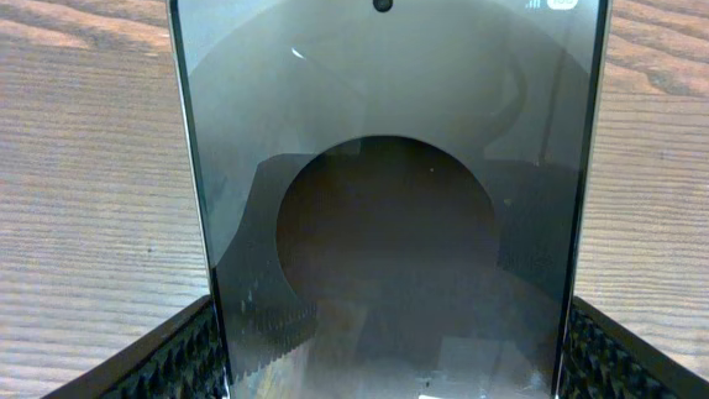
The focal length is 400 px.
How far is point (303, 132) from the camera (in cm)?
7.7
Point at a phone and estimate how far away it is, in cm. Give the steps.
Position in the image: (388, 88)
Edge pixels: (195, 184), (584, 184)
Span in the image = 584 - 195 = 389 px
Physical span ≈ 7.7 cm
Depth = focal length * physical span / span in the image = 400 * 7.7 / 389 = 7.9 cm
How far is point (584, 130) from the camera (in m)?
0.074
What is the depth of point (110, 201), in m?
0.204
